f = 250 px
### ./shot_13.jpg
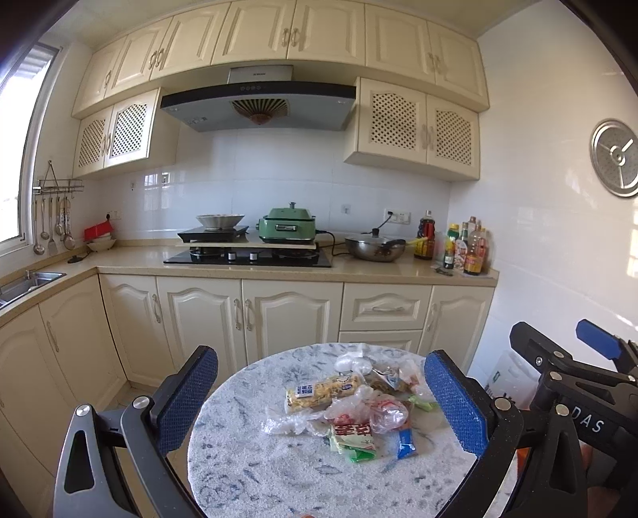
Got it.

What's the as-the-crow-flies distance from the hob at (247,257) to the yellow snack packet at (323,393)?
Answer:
around 31.7 in
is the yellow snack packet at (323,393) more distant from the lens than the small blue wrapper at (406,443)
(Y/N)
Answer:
Y
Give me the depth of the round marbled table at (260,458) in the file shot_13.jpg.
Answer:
around 12.8 in
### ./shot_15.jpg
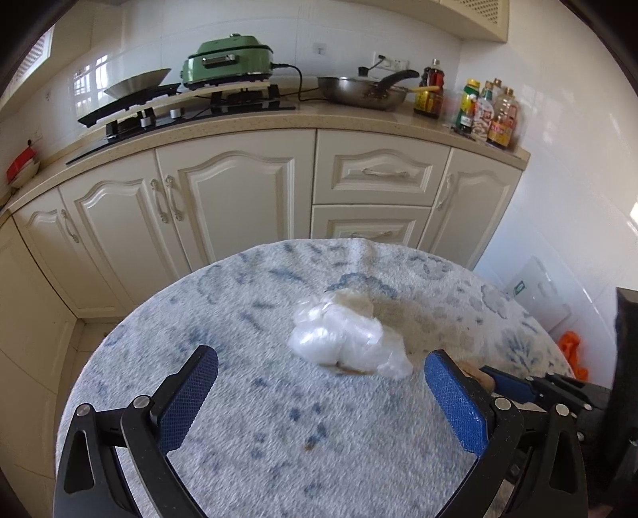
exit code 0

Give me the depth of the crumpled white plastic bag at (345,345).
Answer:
around 5.9 in
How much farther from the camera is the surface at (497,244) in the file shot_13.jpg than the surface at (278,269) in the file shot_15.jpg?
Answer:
32.3 in
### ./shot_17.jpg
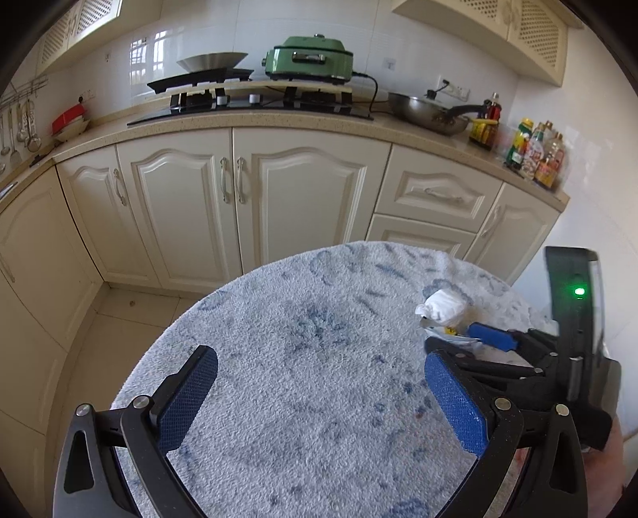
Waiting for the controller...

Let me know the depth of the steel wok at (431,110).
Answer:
around 24.0 in
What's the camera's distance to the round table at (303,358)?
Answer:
around 7.9 in
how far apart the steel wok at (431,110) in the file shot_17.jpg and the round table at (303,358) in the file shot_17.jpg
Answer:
around 32.2 in
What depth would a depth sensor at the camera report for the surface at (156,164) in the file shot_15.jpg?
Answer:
around 19.0 in
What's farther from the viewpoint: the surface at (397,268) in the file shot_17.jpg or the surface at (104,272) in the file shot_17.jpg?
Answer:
the surface at (104,272) in the file shot_17.jpg
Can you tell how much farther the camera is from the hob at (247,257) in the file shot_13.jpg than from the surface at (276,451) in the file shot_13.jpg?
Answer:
around 29.9 in
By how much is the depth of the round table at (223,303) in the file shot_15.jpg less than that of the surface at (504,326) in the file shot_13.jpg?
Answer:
30.8 in
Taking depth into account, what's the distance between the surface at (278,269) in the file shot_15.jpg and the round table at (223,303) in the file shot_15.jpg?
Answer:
around 2.6 in
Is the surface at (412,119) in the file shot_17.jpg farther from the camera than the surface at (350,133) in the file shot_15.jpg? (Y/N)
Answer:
Y
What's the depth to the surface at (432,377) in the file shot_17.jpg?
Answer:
around 4.0 in
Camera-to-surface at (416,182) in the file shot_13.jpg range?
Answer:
around 57.8 in
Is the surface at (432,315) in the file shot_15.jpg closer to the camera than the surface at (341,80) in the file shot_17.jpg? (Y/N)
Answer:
Y
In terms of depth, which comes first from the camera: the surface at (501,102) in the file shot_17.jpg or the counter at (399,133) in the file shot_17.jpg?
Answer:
the counter at (399,133) in the file shot_17.jpg
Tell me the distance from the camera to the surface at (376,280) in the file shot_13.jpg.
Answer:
around 40.6 in
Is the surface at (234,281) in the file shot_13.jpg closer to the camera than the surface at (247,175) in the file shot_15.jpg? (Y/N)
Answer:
N
